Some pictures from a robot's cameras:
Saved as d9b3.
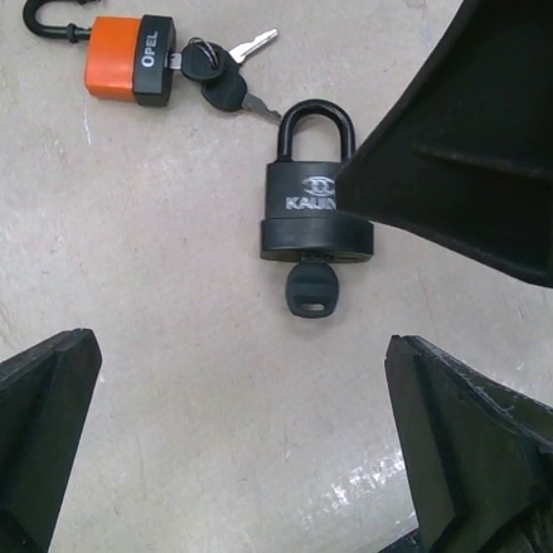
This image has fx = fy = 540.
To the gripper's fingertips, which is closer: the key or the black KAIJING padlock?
black KAIJING padlock

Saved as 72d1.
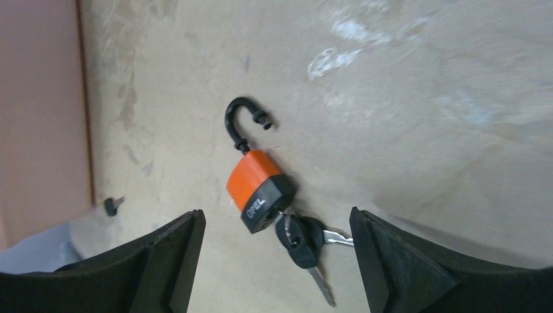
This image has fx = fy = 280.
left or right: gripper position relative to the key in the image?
left

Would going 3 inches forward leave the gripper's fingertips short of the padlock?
No.

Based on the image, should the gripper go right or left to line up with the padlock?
left

